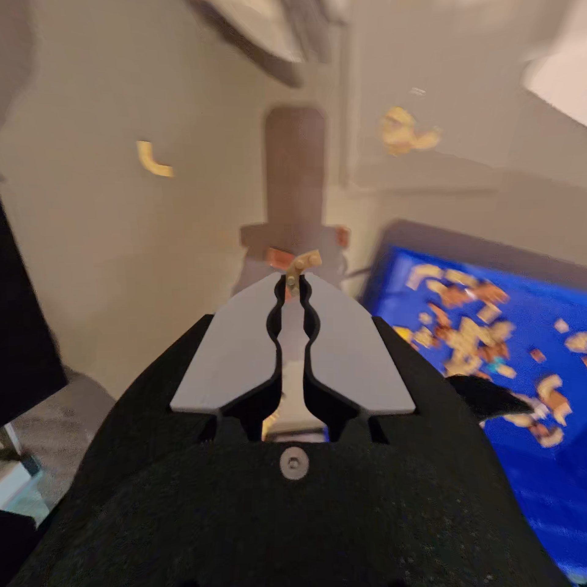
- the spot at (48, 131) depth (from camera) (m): 0.20
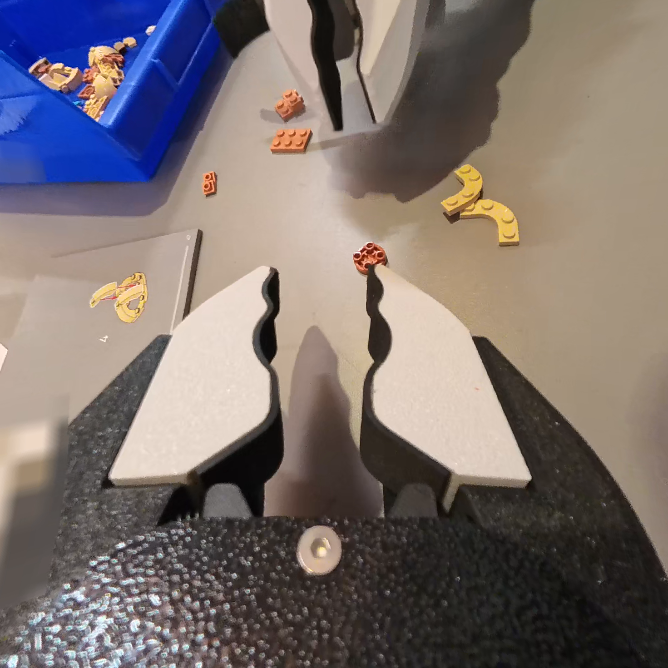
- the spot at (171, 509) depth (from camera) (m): 0.06
